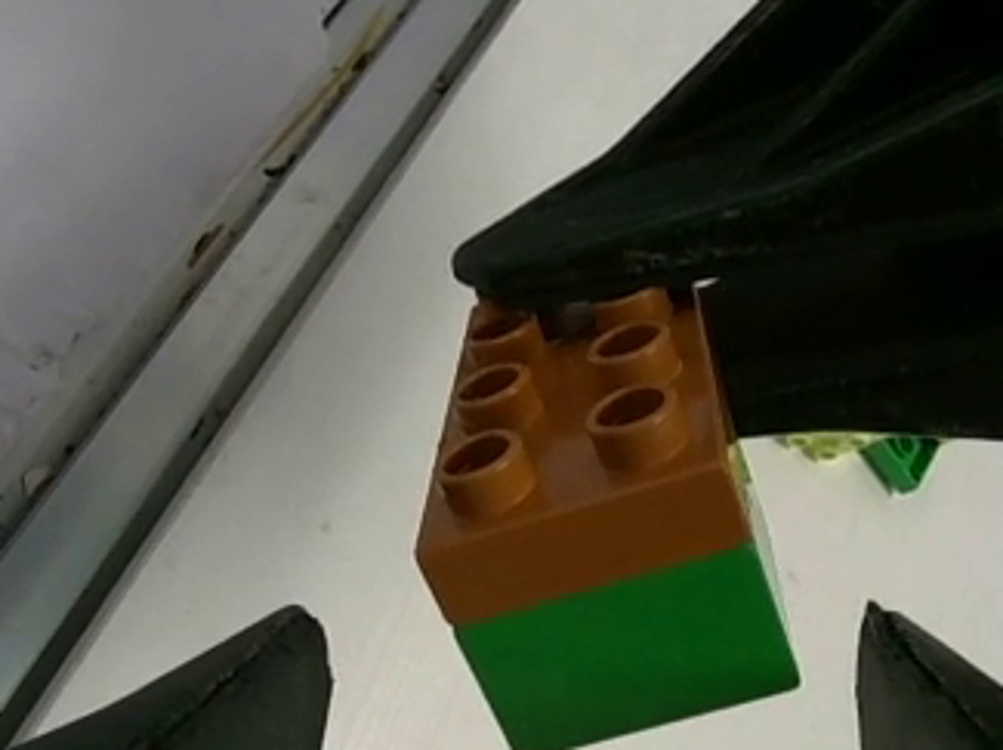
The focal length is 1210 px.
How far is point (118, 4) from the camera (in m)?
0.341
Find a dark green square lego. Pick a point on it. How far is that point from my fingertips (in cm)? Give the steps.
Where the fingertips would meet: pixel (588, 640), depth ≈ 14.9 cm
Dark green square lego: pixel (671, 643), depth ≈ 12.3 cm
Forward = object depth - fingertip depth = 12.3 - 14.9 = -2.6 cm
Right of the fingertips ≈ 0.9 cm
Down from the fingertips ≈ -0.3 cm
Straight-line distance = sqrt(forward^2 + right^2 + down^2) = sqrt((-2.6)^2 + 0.9^2 + (-0.3)^2) = 2.8 cm
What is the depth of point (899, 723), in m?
0.126
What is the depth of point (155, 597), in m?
0.304
